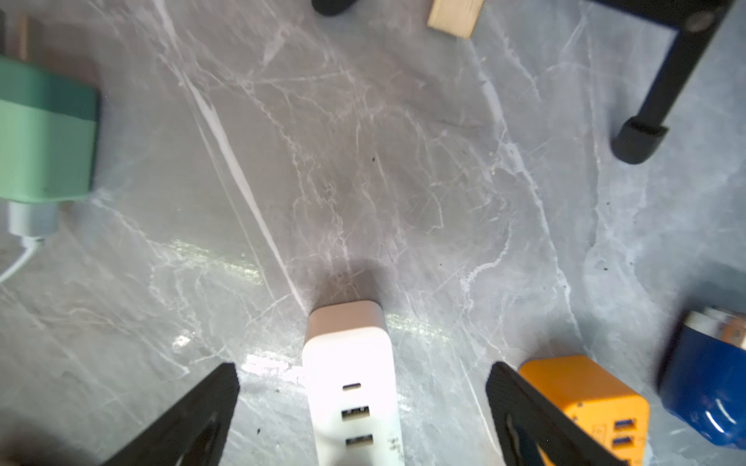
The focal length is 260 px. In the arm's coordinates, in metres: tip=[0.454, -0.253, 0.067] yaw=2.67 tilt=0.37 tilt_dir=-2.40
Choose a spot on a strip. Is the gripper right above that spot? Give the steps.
Strip: at (346, 354)
Spot straight below the gripper: (359, 347)
Gap right in the image: about -0.005 m
Gap up in the image: about -0.003 m
Image right, in the arm's axes = (cos(yaw), sin(yaw)) = (cos(2.67), sin(2.67)) = (-0.891, 0.454)
Image up, in the arm's axes = (-sin(yaw), cos(yaw)) = (-0.454, -0.891)
Move = gap right * image right + gap up * image up = -0.005 * (-0.891, 0.454) + (-0.003) * (-0.454, -0.891) = (0.006, 0.000) m
New position = tip + move = (0.454, -0.253) + (0.006, 0.000) = (0.460, -0.253) m
Length of the move = sqrt(0.006^2 + 0.000^2) = 0.006 m
Lined up (within 0.02 m)? 0.006 < 0.02, so yes
